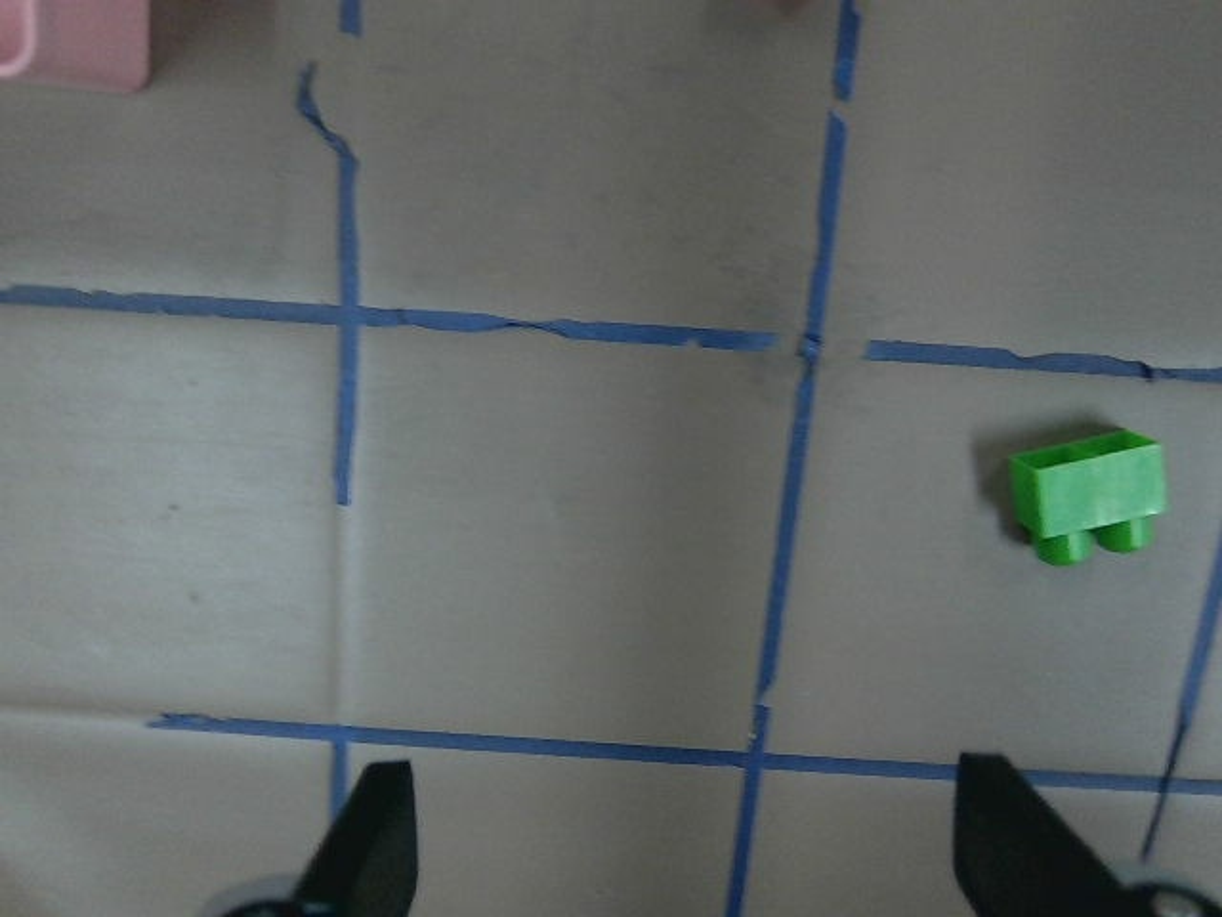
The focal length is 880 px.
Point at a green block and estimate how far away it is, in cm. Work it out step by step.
Location: (1100, 486)
Edges: (1081, 440), (1102, 545)
Span in pixels = √((1102 - 1081)² + (545 - 440)²) = 107 px
True span ≈ 5.6 cm
Distance from the camera = focal length · true span / span in pixels = 880 · 5.6 / 107 = 46.1 cm
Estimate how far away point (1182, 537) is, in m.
0.48
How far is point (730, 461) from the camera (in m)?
0.47
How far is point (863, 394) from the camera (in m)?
0.46
